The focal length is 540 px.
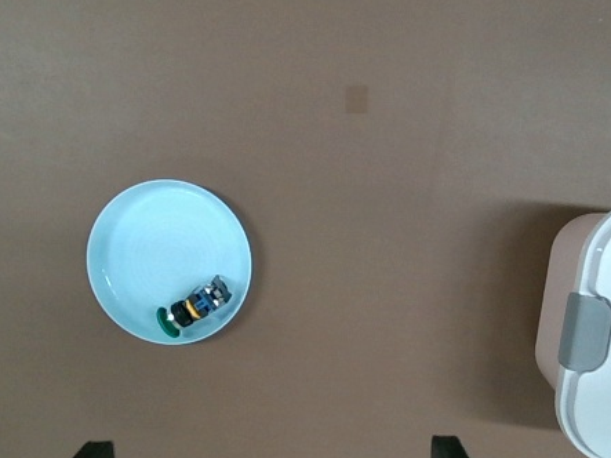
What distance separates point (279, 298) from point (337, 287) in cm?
6.7

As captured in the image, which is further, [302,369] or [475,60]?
[302,369]

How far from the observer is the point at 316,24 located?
575 mm

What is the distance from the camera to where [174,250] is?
0.606 metres

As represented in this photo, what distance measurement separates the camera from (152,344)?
621mm

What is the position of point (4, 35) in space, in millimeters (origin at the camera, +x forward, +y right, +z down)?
(596, -332, -214)

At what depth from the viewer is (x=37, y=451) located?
64.3 centimetres

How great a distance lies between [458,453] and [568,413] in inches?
14.88

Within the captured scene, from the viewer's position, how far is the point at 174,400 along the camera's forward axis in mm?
626

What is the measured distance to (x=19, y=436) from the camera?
2.108ft

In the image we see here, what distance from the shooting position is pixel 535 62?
0.565 metres

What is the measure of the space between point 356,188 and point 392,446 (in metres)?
0.304

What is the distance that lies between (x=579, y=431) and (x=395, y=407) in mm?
214

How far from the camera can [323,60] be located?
57.8 cm

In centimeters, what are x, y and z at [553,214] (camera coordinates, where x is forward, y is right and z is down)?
(57.9, 27.1, -1.6)

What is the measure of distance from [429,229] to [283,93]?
218mm

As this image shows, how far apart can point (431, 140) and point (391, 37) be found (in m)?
0.116

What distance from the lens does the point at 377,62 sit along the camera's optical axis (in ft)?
1.886

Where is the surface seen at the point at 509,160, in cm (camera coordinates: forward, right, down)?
(57.6, 22.1, -7.3)
